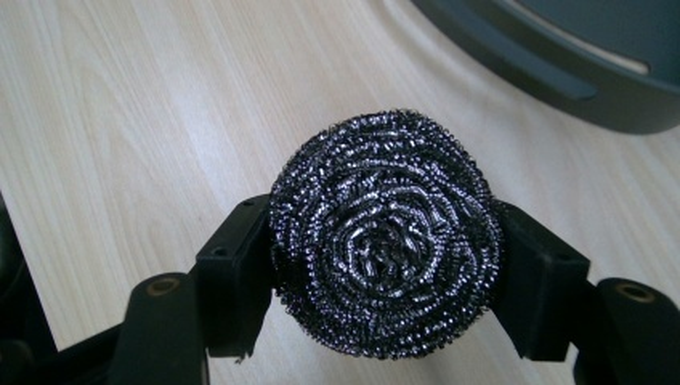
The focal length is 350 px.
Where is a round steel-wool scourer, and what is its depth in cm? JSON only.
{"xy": [385, 252], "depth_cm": 6.2}
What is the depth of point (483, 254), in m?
0.063
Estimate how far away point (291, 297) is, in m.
0.070
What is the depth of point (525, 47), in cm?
13.8
